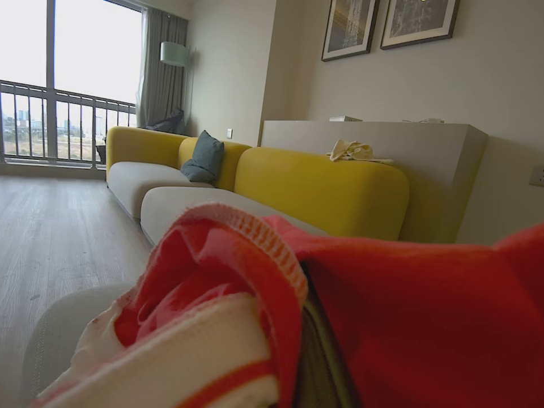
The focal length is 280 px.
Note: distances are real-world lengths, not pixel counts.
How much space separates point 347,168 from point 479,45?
2.870 feet

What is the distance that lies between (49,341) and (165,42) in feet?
11.100

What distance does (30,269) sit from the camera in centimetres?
119.2

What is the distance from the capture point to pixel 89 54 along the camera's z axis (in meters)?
2.950

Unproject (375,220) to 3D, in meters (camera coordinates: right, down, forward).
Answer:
(0.403, 0.065, 1.087)

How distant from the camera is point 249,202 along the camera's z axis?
1447 millimetres

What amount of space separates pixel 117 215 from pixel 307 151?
57.52 inches

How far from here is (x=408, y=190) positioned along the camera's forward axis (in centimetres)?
115.8

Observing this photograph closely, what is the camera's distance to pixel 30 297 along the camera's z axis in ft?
3.351

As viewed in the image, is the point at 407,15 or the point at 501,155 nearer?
the point at 501,155

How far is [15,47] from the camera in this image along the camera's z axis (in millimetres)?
2619

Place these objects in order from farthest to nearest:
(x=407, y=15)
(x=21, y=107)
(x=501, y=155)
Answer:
(x=21, y=107)
(x=407, y=15)
(x=501, y=155)

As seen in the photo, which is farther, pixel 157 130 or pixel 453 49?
pixel 157 130

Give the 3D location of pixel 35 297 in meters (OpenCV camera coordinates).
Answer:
(-0.878, 0.347, 1.025)

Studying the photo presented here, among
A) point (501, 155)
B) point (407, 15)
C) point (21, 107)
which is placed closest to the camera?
point (501, 155)

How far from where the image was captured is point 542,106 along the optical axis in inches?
41.78

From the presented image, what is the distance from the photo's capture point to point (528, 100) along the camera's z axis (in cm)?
109.7

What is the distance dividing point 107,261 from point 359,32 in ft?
6.529

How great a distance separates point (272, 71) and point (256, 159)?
890mm

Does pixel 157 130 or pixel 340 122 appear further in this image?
pixel 157 130

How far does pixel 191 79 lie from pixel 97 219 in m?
2.042

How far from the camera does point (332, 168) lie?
1.190 m

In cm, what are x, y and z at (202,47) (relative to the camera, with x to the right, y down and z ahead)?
(-75.6, -168.6, 301.4)
